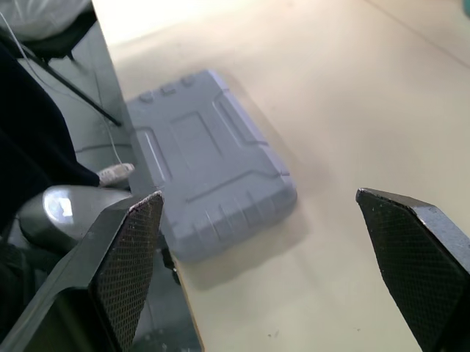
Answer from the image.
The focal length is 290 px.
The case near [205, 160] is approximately 11 centimetres in width.
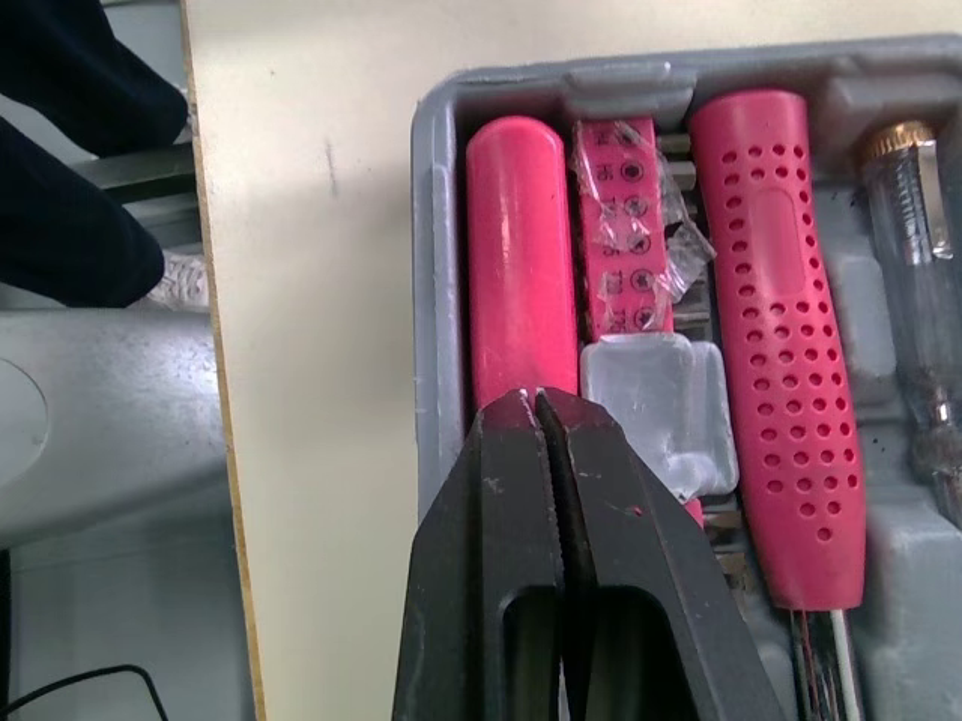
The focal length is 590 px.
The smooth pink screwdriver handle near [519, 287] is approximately 2 centimetres in width.
